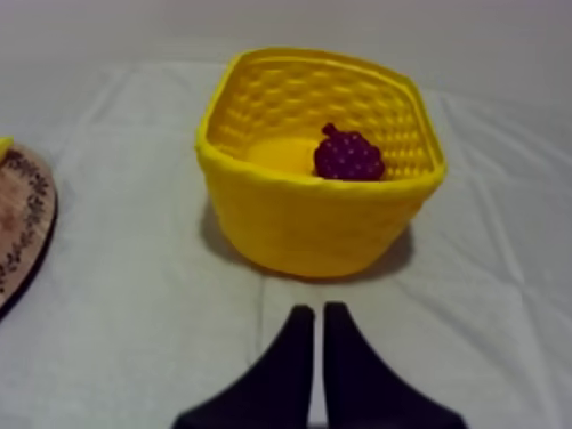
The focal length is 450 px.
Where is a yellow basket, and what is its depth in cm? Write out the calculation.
Pixel: (306, 228)
Edges: (202, 118), (421, 206)
Apparent size = √((421 - 202)² + (206 - 118)²) = 236 px
Physical size ≈ 16.6 cm
Depth = focal length × physical size / apparent size = 450 × 16.6 / 236 = 31.7 cm
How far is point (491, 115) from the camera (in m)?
0.631
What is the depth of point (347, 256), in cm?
32.7
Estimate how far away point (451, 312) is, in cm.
35.0
